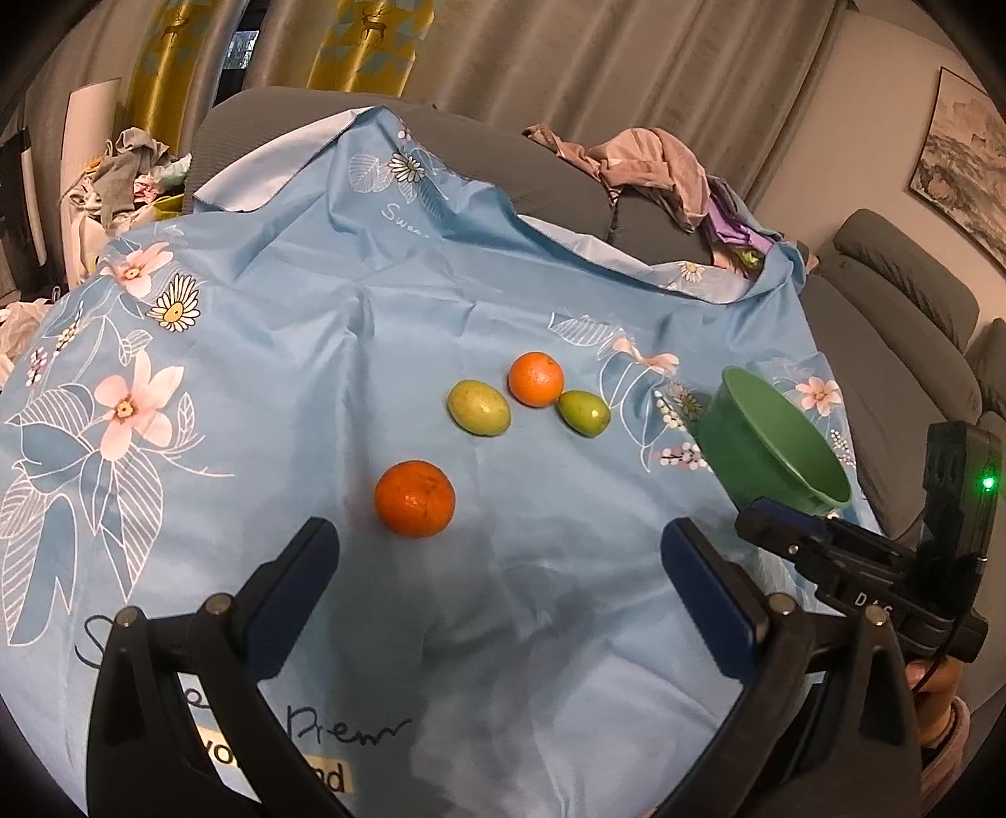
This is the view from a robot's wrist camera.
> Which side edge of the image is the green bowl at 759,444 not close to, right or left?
left
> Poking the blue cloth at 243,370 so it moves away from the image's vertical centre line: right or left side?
right
